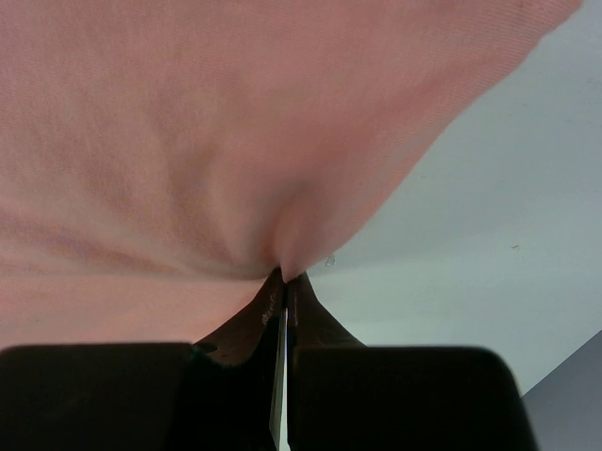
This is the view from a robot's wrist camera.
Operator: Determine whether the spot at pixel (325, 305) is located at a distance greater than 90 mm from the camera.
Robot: Yes
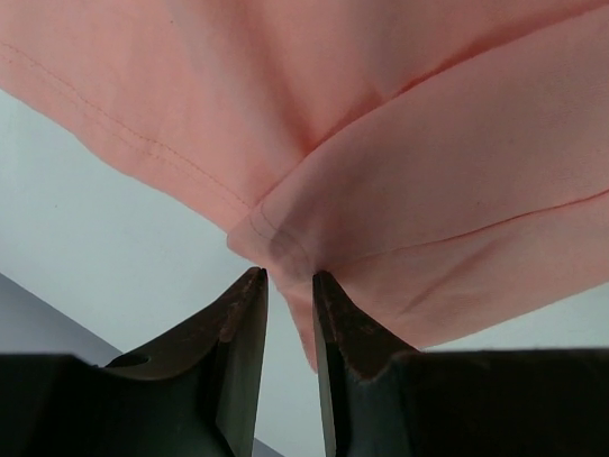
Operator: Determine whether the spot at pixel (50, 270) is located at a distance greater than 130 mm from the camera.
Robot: Yes
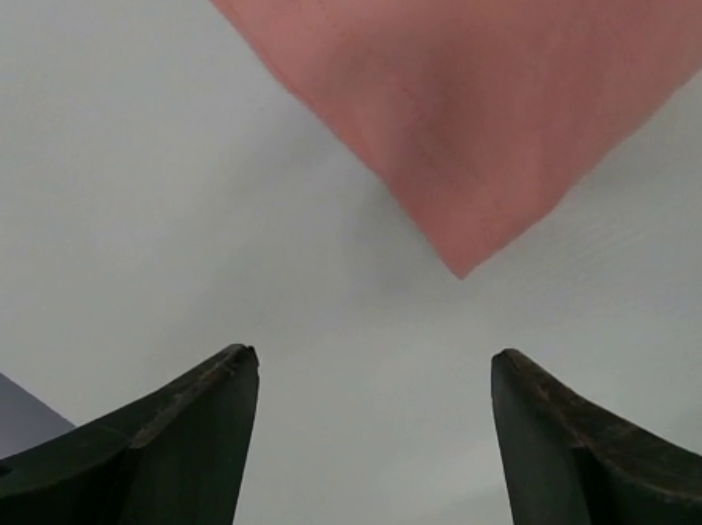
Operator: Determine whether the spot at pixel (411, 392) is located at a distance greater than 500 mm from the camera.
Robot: No
